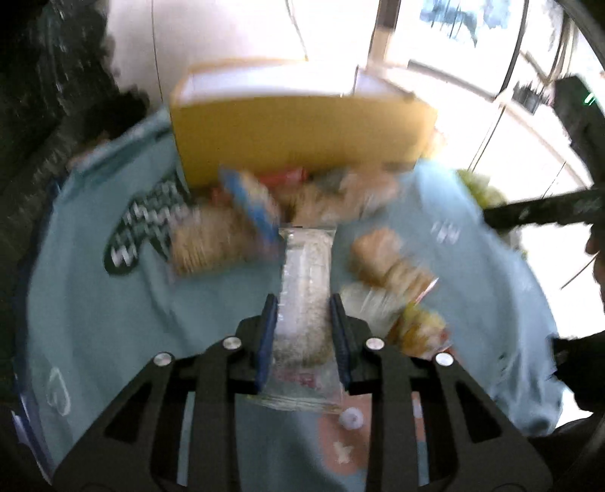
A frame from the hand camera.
Could you tell me how far apart pixel <177, 231> and pixel <222, 116> really are?
=> 11.3 cm
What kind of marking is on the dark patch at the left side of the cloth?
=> White zigzag markings
I want to know how far the bread pack located at <389, 261> is from the camera.
=> 19.2 cm
Estimate how far the bread pack located at <389, 261> lies from the cracker pack located at <211, 242> in the physical scene.
=> 15.5 cm
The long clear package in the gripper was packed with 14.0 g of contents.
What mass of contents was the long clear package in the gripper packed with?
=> 14.0 g
pixel <222, 116> further from lens than pixel <211, 53>
Yes or no?
=> no
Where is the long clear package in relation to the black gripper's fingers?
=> The long clear package is between the two fingers of the black gripper.
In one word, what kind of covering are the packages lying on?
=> Cloth
